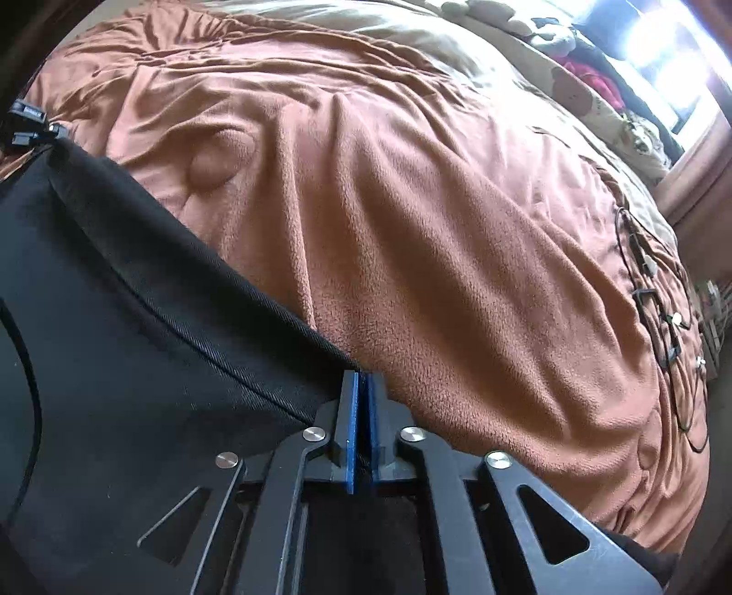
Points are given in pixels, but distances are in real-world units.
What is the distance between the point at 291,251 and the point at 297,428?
7.8 centimetres

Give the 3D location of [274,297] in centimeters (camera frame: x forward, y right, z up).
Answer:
(12.4, -3.9, 0.4)

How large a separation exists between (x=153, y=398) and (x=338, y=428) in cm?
9.3

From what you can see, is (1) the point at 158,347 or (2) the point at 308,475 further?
(1) the point at 158,347

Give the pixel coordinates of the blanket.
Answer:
(434, 229)

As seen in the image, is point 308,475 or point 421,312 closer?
point 308,475

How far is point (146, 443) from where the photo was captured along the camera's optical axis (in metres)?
0.091

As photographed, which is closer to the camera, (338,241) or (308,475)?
(308,475)

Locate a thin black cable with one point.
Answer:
(659, 305)

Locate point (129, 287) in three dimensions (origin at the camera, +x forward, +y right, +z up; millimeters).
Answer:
(109, -117, 10)

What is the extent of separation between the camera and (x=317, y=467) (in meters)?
0.066

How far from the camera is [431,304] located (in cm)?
12.6

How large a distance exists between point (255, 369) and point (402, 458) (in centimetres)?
7.5

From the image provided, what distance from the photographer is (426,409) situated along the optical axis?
11.1 centimetres

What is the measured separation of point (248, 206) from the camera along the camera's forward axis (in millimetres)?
135

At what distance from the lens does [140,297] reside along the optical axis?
0.111 m

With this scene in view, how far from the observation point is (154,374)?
0.106 m

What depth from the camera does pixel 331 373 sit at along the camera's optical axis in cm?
11.9

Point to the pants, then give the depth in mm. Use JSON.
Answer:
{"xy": [137, 321], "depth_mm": 111}

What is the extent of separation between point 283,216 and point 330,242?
2.6 centimetres
